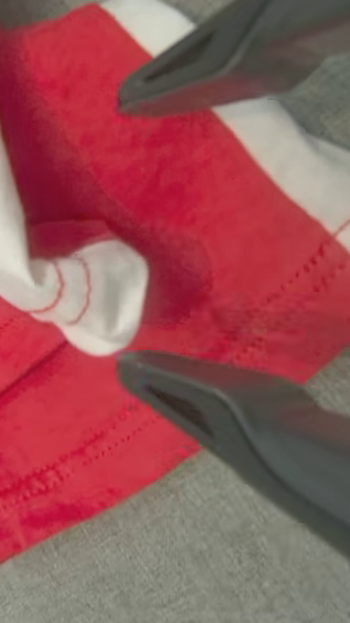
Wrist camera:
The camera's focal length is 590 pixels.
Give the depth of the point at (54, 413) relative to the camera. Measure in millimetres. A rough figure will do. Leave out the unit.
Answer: 156
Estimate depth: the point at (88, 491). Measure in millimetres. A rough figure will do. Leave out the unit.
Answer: 154
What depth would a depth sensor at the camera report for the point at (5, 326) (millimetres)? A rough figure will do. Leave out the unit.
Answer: 147
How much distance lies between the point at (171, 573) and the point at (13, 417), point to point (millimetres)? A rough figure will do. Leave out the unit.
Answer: 57
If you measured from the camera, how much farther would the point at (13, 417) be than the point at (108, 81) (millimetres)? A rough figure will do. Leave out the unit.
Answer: 46
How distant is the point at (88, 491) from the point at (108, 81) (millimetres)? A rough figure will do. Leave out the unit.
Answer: 101
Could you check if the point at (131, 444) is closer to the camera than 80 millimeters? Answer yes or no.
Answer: No
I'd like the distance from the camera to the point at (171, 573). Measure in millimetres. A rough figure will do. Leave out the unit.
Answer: 156
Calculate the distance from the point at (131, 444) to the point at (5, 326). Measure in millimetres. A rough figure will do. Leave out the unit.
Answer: 43
